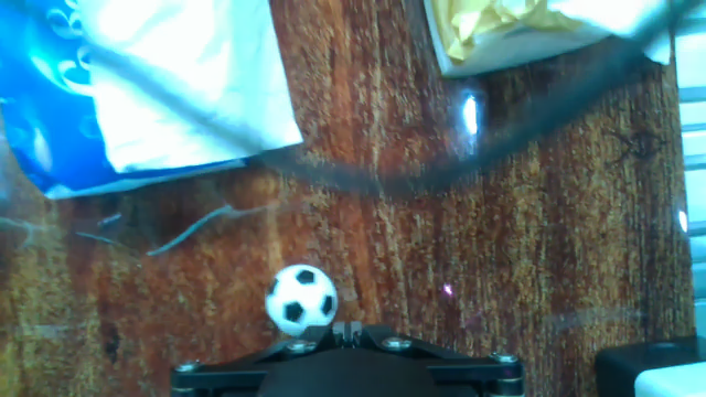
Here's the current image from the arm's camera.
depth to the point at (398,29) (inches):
10.9
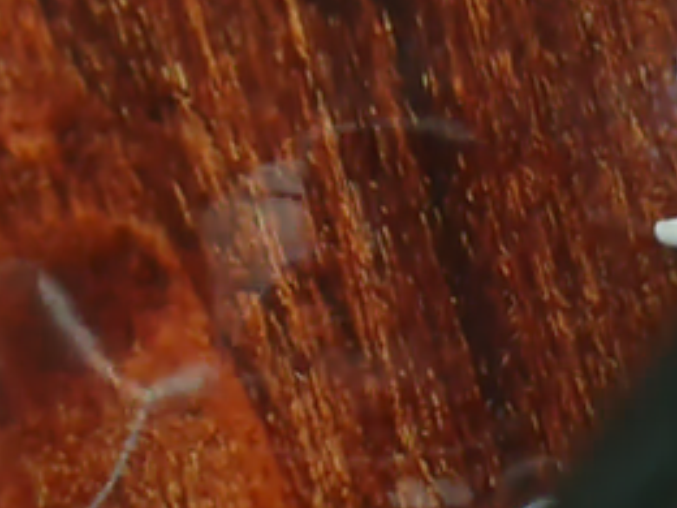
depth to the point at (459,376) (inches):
11.3
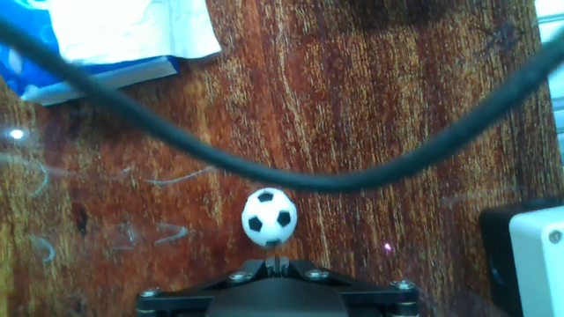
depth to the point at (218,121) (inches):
10.3
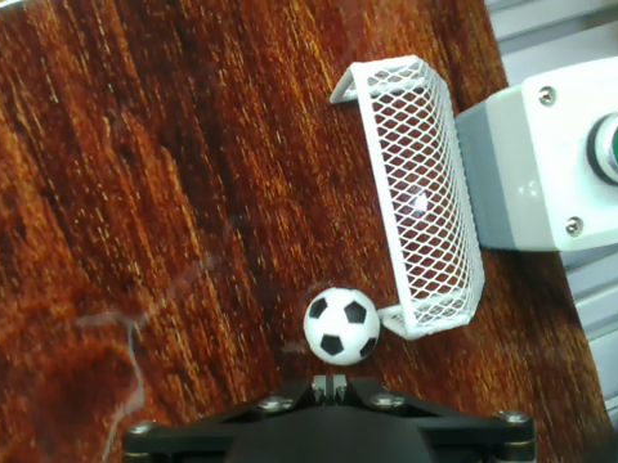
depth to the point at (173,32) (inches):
10.9
